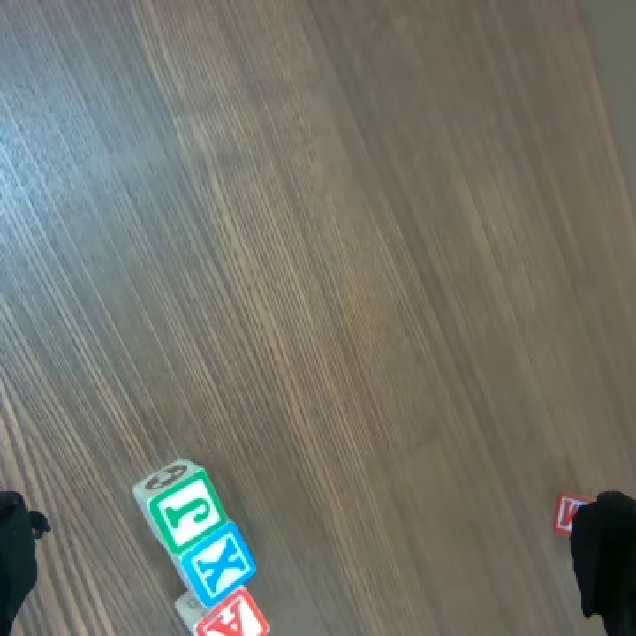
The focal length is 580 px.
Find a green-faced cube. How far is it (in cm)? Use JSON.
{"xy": [177, 497], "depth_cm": 25.7}
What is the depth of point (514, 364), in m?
0.415
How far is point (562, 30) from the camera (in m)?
0.463
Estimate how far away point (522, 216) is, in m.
0.427
